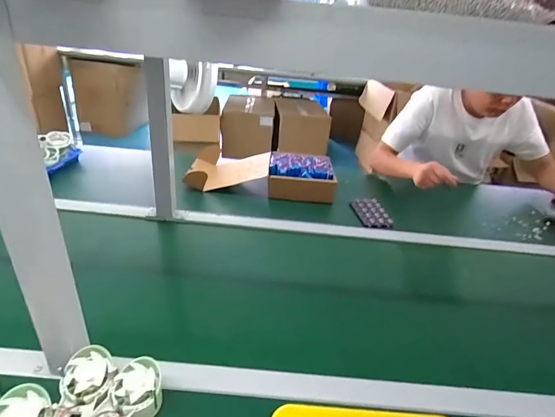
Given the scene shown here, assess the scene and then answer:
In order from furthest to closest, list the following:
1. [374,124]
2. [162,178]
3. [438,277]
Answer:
[374,124]
[438,277]
[162,178]

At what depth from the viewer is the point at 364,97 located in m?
2.758

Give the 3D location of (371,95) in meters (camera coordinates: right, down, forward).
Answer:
(0.688, -0.828, 2.591)

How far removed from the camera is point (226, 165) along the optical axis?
45.55 inches

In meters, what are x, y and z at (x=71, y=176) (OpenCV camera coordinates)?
(-0.642, -0.099, 1.103)

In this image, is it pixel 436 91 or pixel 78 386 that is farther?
pixel 436 91

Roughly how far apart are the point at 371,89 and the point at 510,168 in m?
1.112

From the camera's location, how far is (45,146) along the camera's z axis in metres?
1.005

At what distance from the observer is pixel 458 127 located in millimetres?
1100

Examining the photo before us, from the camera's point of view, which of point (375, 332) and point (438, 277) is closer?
point (375, 332)

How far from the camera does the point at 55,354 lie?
0.465 metres

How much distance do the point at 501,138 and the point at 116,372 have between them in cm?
133.1

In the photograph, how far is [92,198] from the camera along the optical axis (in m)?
1.090

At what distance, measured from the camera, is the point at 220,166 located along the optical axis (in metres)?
1.159

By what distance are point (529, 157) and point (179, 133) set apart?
206.5 cm

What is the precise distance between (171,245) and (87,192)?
413mm

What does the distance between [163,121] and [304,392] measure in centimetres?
58.5

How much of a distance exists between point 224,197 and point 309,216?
251 millimetres

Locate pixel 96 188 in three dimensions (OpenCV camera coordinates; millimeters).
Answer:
(-555, -61, 1087)

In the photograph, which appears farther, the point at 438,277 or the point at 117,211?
the point at 438,277

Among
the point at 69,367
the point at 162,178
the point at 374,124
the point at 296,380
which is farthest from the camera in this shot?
the point at 374,124

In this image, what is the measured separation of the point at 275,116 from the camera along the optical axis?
2.858 metres

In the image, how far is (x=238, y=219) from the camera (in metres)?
0.897
